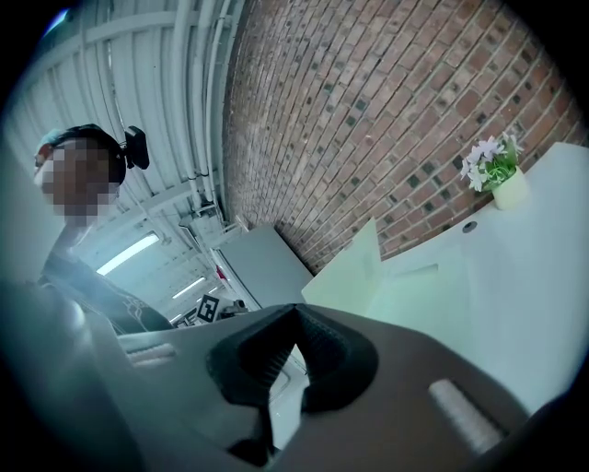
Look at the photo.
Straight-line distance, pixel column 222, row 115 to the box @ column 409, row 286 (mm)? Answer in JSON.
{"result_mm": 1884}

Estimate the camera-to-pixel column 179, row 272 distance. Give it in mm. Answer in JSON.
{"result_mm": 2940}

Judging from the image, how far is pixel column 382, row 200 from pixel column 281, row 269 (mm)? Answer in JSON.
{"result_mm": 846}

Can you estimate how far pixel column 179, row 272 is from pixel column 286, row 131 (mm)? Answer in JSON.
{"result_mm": 4027}

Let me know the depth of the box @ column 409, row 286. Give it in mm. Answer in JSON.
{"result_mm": 363}

